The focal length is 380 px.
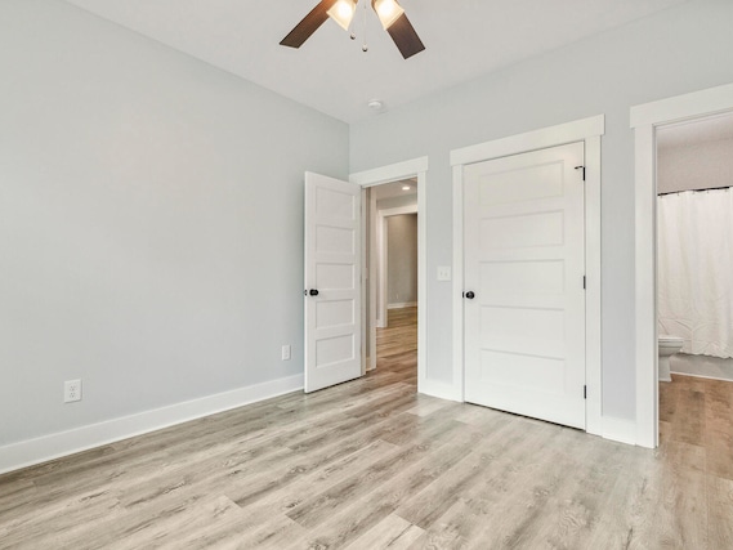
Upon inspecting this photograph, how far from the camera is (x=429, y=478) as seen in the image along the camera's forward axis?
202 centimetres

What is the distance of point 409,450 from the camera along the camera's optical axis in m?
2.35

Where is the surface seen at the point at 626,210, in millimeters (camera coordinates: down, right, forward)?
(-414, 1672, 2512)

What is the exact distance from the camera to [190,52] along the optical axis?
111 inches

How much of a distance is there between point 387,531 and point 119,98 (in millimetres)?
2945

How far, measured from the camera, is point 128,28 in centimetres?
253

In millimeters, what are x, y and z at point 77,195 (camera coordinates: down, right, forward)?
(-490, -1772, 2323)

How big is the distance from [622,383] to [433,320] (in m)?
1.43

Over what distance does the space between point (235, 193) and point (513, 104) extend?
2.32 m

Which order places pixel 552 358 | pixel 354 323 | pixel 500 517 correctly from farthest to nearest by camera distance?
pixel 354 323 → pixel 552 358 → pixel 500 517

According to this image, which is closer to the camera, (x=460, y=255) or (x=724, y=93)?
(x=724, y=93)

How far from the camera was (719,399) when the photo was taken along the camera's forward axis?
3.32 meters

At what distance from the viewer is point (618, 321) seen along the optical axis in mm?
2541

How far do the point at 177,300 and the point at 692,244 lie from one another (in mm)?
5047

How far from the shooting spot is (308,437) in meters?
2.54

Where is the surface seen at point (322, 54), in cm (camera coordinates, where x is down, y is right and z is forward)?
(-163, -32, 284)

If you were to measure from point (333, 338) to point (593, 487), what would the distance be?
7.66ft

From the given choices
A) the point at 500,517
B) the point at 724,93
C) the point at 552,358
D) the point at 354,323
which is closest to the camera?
the point at 500,517

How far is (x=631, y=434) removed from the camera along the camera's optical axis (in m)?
2.46

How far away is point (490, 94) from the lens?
10.3ft

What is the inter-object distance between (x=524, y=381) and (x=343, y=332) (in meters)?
1.69

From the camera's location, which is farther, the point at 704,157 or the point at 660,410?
the point at 704,157

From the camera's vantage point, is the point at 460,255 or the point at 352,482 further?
the point at 460,255
